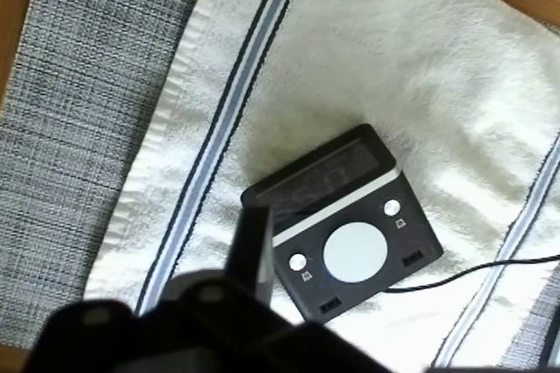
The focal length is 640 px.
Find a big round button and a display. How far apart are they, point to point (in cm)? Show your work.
Big round button: at (356, 252), depth ≈ 40.0 cm
Display: at (324, 178), depth ≈ 41.1 cm
Offset in the image plane ≈ 4.9 cm
Depth offset = 41.1 - 40.0 = 1.1 cm
Straight-line distance = sqrt(offset in the image plane^2 + depth offset^2) = sqrt(4.9^2 + 1.1^2) = 5.0 cm
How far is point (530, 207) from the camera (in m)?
0.481
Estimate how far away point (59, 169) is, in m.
0.416
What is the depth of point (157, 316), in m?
0.116
